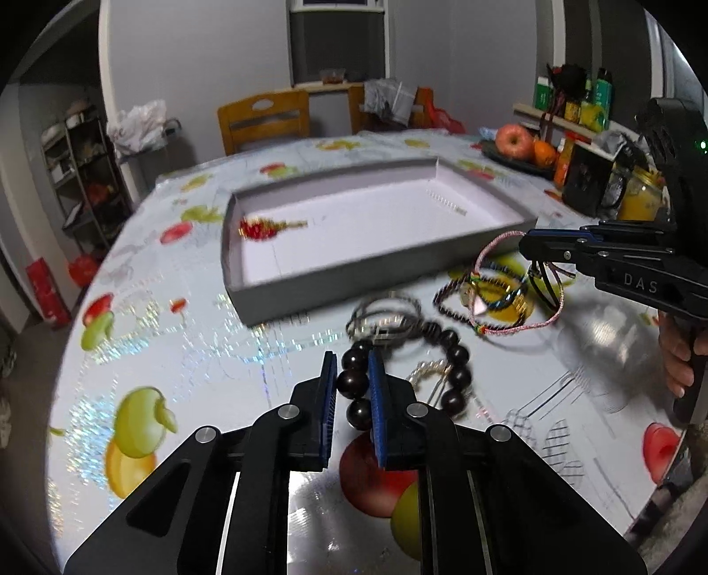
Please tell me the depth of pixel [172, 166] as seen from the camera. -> 1050 millimetres
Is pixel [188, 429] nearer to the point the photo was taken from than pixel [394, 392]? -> no
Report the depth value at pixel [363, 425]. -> 112 millimetres
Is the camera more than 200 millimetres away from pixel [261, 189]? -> yes
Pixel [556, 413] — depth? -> 124 millimetres
